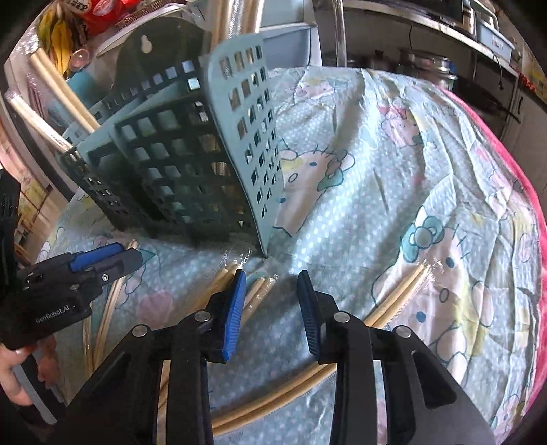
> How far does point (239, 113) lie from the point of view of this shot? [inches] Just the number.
3.0
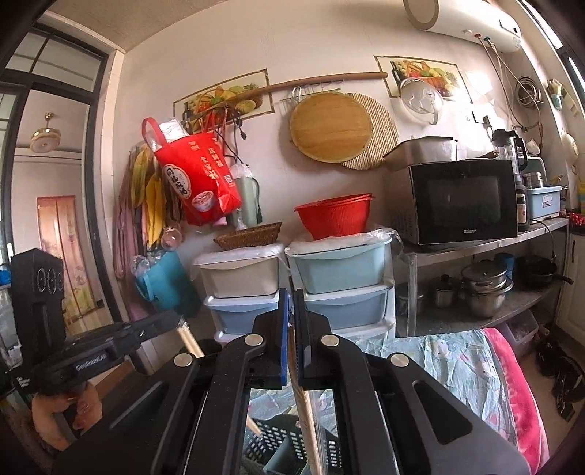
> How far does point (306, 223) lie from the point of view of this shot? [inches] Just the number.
31.3
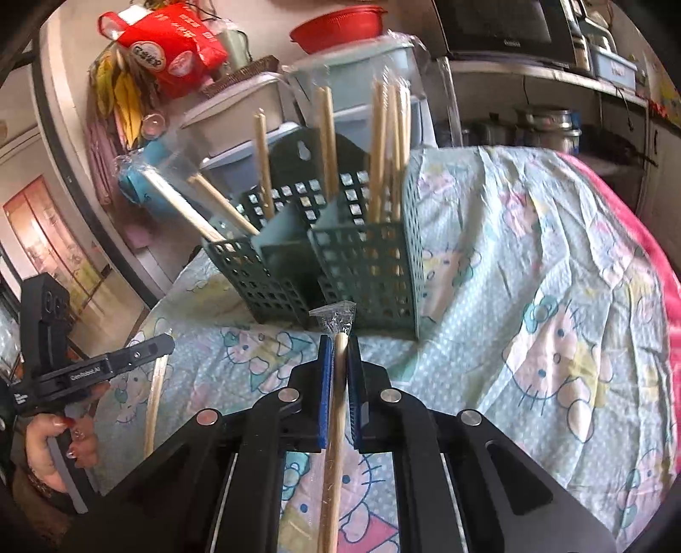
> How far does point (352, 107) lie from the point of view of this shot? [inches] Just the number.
22.7
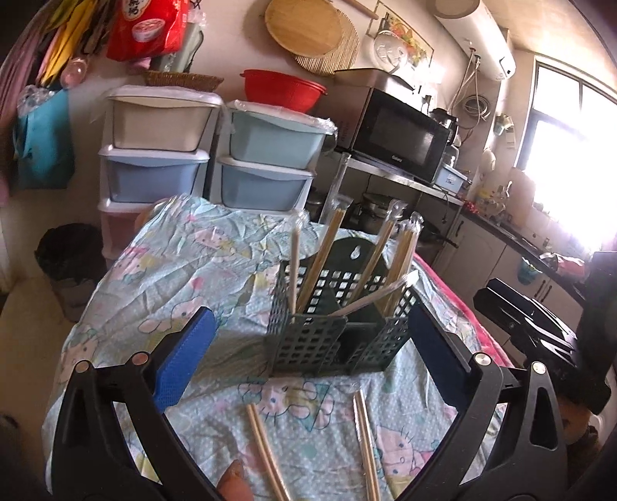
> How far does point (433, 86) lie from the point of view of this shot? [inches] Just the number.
47.8
